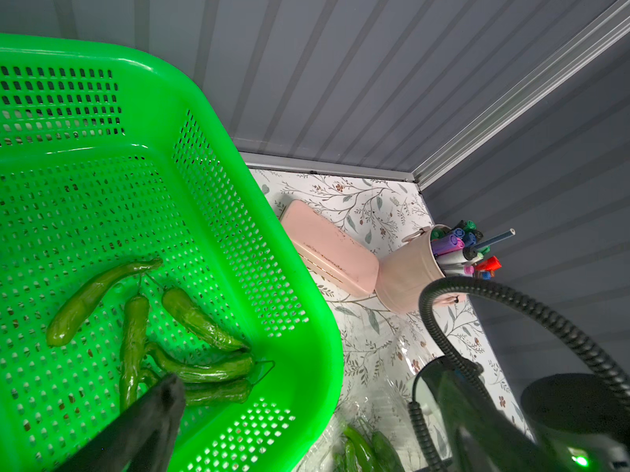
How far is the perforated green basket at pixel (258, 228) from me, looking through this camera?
Its depth is about 26.0 centimeters.

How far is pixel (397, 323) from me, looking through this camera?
Its depth is about 41.5 centimeters.

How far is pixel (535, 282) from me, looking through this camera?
Its depth is about 50.6 centimeters.

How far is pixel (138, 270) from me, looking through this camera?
Its depth is about 25.3 centimeters.

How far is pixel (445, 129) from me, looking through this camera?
Its depth is about 55.3 centimeters.

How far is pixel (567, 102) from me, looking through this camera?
Its depth is about 45.9 centimeters.

